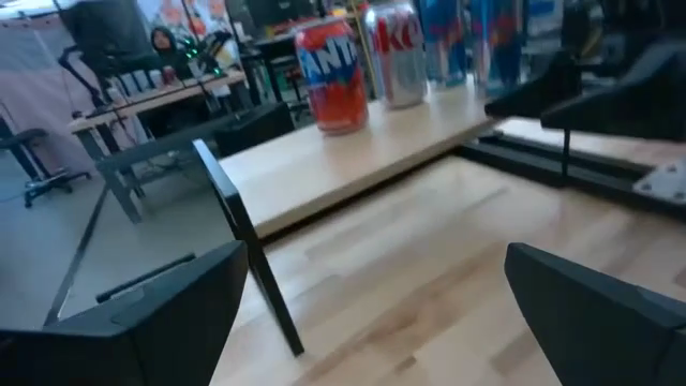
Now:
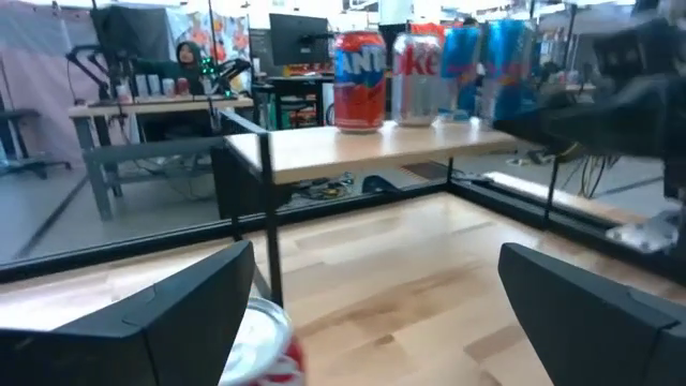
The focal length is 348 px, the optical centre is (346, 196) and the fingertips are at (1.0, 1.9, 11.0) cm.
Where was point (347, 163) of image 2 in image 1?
[340, 190]
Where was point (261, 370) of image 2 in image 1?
out of view
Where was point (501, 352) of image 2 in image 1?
[529, 357]
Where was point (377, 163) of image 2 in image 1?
[373, 178]
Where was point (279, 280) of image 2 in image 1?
[286, 313]
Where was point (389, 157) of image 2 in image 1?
[384, 168]
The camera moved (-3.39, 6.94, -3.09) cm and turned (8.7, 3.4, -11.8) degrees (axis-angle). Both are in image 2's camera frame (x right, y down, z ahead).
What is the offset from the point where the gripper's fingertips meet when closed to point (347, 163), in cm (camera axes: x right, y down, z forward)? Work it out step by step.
In image 1: (340, 190)
Lens distortion: small
Corrected for the turn = (340, 190) rotated by (-8.7, -3.4, 11.8) degrees = (315, 240)
Shift in y = 240 - 163 = 77 px
Pixels from centre = 240 - 196 = 44 px
Depth = (focal length × move down - pixels from centre × move ahead) / shift = (348 × 6.94 - 44 × (-3.09)) / 77 = (2415.12 - (-135.96)) / 77 = 2551.08 / 77 = 33.1 cm
Right of the camera = (x - centre x) × depth / focal length = (347 - 346) × 33.1 / 348 = 0.1 cm
Down from the camera = (y - centre y) × depth / focal length = (163 - 196) × 33.1 / 348 = -3.1 cm
Offset = (right, down, depth) - fingertips = (0.1, -3.1, 33.1) - (1.0, 1.9, 11.0) = (-0.9, -5.0, 22.1) cm
Is that point where the fingertips would close? no
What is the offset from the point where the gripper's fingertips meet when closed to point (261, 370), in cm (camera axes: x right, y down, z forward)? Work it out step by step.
In image 1: out of view, so can't triangulate
Estimated depth ≈ 13.2 cm
Right of the camera = (x - centre x) × depth / focal length = (261 - 346) × 13.2 / 348 = -3.2 cm
Down from the camera = (y - centre y) × depth / focal length = (370 - 196) × 13.2 / 348 = 6.6 cm
Offset = (right, down, depth) - fingertips = (-3.2, 6.6, 13.2) - (1.0, 1.9, 11.0) = (-4.2, 4.7, 2.2) cm
Is that point where the fingertips would close? no
